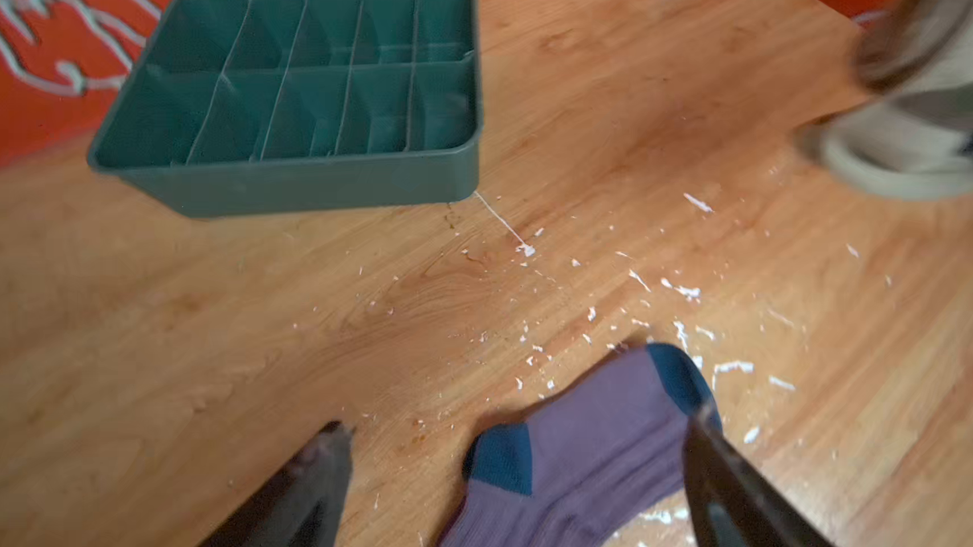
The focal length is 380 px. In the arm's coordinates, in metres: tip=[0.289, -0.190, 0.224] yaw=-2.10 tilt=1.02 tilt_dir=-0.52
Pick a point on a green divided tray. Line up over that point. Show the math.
Green divided tray: at (309, 188)
Going straight down, the gripper lands at: (509, 464)
Gap right in the image: about -0.170 m
Gap up in the image: about 0.192 m
Image right, in the arm's axes = (cos(yaw), sin(yaw)) = (cos(-2.10), sin(-2.10)) = (-0.505, -0.863)
Image up, in the arm's axes = (-sin(yaw), cos(yaw)) = (0.863, -0.505)
Move = gap right * image right + gap up * image up = -0.170 * (-0.505, -0.863) + 0.192 * (0.863, -0.505) = (0.252, 0.050) m
Target = tip + move = (0.289, -0.190) + (0.252, 0.050) = (0.541, -0.140) m
Length of the move = sqrt(0.252^2 + 0.050^2) = 0.257 m
Lined up before moving (within 0.02 m)? 0.257 >= 0.02, so no
